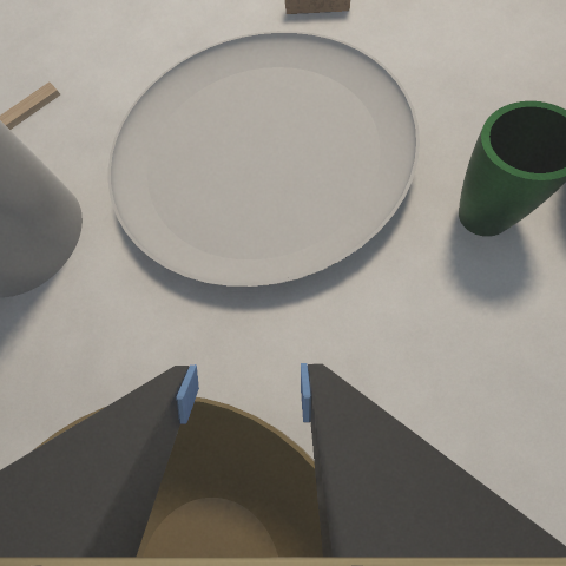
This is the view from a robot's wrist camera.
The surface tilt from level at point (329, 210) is 0 deg.
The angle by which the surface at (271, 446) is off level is 63 deg.
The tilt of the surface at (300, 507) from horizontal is 45 deg.
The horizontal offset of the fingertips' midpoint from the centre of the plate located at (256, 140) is 17.3 cm.
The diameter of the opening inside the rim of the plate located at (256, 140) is 20.6 cm.
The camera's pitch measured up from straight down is 23 deg.
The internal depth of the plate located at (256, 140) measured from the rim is 1.3 cm.
